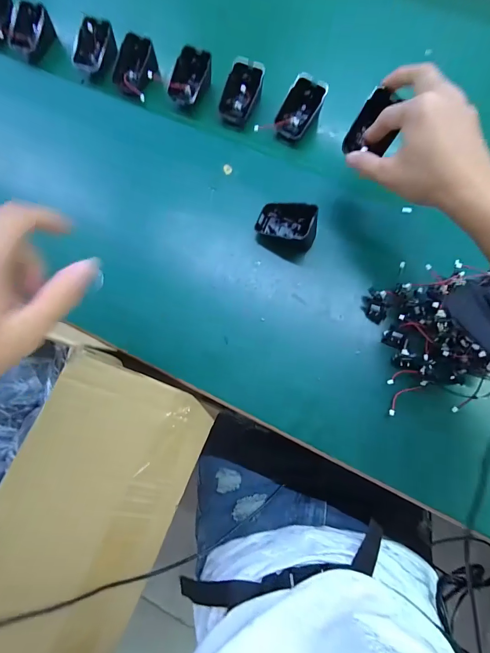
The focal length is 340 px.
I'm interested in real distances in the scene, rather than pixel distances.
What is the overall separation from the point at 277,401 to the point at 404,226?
26.2 centimetres

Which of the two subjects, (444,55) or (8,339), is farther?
(444,55)

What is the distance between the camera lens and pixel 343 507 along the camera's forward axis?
1.567 feet

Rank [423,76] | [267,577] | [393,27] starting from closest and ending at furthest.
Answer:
[423,76], [267,577], [393,27]

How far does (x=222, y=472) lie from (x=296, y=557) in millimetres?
141

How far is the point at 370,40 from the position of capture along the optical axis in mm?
786

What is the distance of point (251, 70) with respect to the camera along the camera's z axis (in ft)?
1.42

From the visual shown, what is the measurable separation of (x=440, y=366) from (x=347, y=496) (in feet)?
0.82

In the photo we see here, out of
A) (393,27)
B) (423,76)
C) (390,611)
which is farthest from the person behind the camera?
(393,27)

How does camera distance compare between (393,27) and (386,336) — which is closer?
(386,336)

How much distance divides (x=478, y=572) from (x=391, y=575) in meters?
0.14

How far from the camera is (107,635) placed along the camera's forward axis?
33.7 cm

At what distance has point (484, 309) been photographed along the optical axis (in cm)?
25.4

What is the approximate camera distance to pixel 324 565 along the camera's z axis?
37.4 centimetres

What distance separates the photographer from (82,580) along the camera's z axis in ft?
1.04

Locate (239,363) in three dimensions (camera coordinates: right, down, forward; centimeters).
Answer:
(-0.6, 4.1, 37.4)

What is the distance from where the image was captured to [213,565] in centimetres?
43.1

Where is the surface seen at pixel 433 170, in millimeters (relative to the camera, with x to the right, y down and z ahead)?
(151, -125, 269)

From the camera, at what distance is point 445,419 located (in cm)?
33.7

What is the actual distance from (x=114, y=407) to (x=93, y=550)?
0.14 meters

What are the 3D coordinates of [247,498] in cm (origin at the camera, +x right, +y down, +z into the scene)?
(0.3, 23.3, 45.5)

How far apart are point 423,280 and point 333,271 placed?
103 millimetres

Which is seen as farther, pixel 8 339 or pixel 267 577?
pixel 267 577
